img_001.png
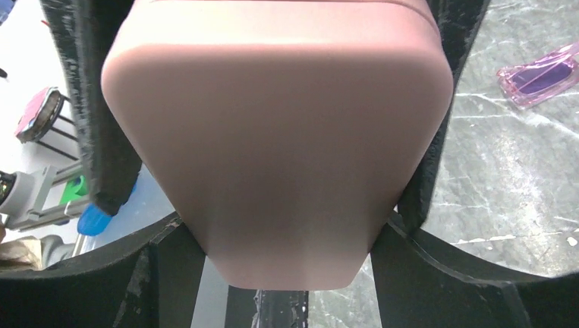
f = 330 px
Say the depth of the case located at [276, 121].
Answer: Approximately 6.8 centimeters.
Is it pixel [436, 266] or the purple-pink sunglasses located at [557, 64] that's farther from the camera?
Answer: The purple-pink sunglasses located at [557, 64], it's more distant.
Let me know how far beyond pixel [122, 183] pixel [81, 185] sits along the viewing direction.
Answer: Pixel [81, 185] sits 71.2 centimeters further back.
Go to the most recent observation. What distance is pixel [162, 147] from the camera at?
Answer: The camera is 7.5 centimeters from pixel [162, 147].
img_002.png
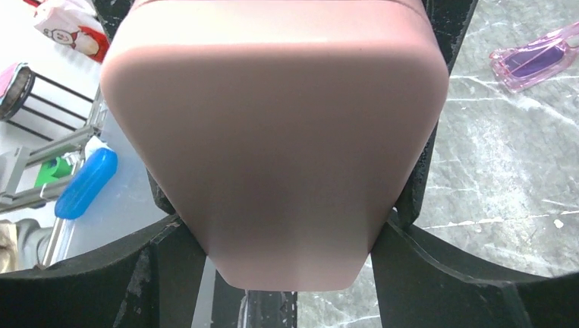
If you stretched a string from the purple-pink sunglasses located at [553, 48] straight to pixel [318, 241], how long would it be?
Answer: I'd say 35.3 centimeters.
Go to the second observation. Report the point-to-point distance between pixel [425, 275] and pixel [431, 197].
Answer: I get 28.0 centimeters.
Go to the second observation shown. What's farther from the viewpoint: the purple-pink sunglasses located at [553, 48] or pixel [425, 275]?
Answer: The purple-pink sunglasses located at [553, 48] is farther.
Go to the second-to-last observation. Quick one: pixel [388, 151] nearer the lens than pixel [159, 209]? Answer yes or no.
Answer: yes
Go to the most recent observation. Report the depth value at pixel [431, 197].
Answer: I'd say 33.3 centimeters.
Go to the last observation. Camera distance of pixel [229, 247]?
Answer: The depth is 12.0 centimeters.
